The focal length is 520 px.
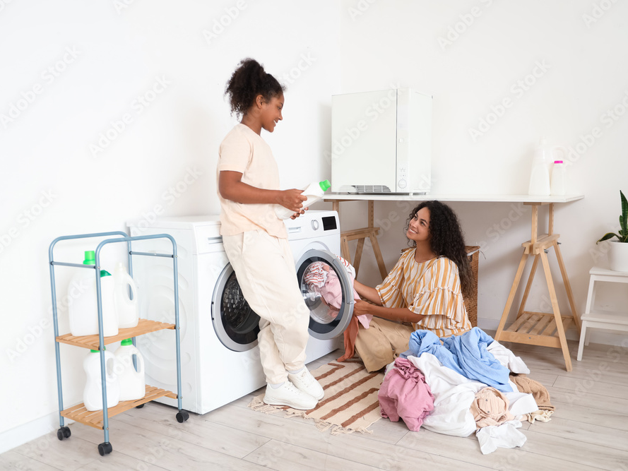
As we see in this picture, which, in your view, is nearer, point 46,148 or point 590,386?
point 46,148

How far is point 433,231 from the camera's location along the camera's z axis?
2496 mm

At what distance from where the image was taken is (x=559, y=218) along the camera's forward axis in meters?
3.11

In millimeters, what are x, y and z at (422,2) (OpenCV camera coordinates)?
(714, -1529, 3417)

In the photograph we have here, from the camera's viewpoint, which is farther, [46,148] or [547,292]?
[547,292]

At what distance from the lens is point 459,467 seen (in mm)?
1691

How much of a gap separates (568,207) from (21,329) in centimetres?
287

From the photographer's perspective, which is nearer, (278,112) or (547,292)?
(278,112)

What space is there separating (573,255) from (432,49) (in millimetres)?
1567

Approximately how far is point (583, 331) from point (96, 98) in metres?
2.58

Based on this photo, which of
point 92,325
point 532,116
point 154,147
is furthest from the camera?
point 532,116

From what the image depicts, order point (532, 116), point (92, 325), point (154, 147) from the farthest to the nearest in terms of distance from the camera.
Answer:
1. point (532, 116)
2. point (154, 147)
3. point (92, 325)

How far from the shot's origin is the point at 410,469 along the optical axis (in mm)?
1681

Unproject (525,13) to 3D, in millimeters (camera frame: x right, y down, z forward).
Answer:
(1256, -1323, 3097)

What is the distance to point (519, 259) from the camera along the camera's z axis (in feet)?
10.7

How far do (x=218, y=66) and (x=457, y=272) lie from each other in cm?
158

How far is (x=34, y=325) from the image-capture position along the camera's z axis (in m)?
1.93

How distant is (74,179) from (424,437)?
1660 millimetres

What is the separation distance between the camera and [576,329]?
308 cm

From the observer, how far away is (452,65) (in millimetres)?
3337

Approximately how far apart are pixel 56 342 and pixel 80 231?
1.44 ft

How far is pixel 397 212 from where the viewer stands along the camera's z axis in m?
3.64

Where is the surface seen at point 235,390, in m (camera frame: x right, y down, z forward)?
(-0.33, 0.66, 2.23)
